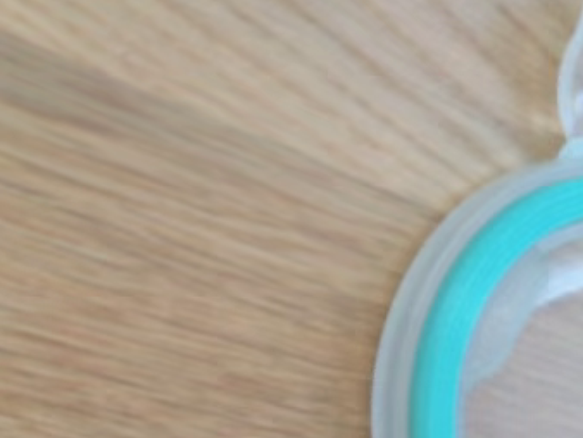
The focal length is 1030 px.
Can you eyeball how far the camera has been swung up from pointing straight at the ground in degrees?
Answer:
About 32°.
